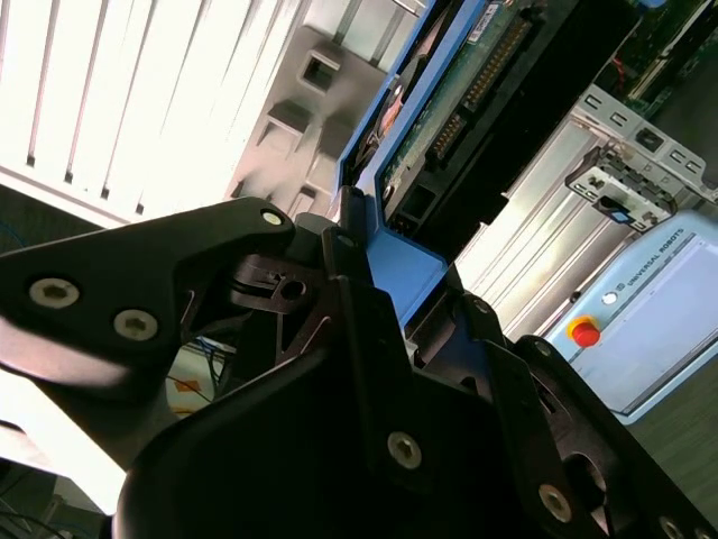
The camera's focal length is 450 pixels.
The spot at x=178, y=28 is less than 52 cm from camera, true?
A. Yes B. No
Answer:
A.
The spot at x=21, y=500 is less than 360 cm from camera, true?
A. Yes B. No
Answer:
A.
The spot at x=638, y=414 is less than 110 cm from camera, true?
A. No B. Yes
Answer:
B.
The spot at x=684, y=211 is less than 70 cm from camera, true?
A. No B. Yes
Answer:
B.
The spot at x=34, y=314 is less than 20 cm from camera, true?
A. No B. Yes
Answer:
B.
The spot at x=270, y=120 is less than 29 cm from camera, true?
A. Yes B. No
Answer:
B.
